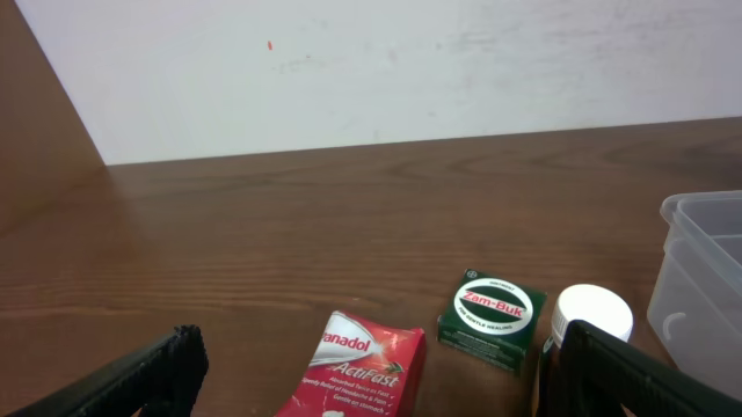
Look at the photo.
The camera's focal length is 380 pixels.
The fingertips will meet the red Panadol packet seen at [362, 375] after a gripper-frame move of 0.5 cm to the left, 12.0 cm down and 9.0 cm forward.
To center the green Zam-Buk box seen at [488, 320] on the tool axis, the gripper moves 8.3 cm to the right and 11.6 cm down.
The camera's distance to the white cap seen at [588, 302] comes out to 16.7 cm.
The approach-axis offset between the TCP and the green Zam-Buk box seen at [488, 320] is 13.4 cm.
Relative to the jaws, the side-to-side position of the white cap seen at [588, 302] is 9.7 cm to the right.
